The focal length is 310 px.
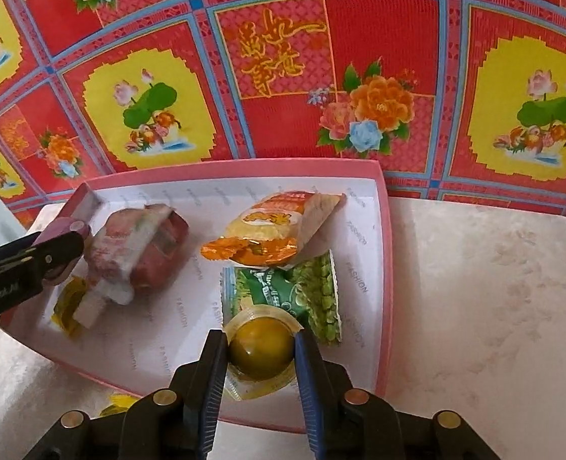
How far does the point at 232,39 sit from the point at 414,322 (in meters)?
0.200

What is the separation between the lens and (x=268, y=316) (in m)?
0.122

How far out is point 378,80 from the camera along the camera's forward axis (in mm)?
170

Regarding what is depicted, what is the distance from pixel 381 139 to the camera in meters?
0.202

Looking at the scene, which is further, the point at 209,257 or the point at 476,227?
the point at 476,227

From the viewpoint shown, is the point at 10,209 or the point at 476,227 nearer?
the point at 476,227

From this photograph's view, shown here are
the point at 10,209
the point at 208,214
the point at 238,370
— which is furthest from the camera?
the point at 10,209

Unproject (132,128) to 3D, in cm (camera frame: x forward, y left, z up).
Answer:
(22.8, 12.4, 8.8)

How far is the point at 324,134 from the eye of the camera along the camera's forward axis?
0.209 meters

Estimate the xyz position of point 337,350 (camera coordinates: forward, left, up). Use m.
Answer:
(0.154, -0.030, -0.063)

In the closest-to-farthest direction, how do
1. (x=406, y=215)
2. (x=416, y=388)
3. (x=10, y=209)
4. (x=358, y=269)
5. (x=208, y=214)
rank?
(x=416, y=388), (x=358, y=269), (x=406, y=215), (x=208, y=214), (x=10, y=209)

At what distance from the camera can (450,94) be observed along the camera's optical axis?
16.1cm

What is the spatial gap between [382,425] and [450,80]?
0.609 ft

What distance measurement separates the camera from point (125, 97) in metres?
0.204

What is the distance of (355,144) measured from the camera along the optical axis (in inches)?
8.24

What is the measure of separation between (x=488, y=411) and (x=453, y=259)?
0.324 feet

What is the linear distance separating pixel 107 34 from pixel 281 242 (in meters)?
0.192

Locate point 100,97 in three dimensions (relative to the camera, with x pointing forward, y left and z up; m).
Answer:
(0.205, 0.146, 0.112)

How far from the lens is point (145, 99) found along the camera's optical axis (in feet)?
0.672

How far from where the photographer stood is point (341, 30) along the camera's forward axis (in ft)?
0.493

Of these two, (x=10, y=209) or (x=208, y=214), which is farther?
(x=10, y=209)

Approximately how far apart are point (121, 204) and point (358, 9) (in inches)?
10.41

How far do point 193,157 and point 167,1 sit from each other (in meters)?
0.131
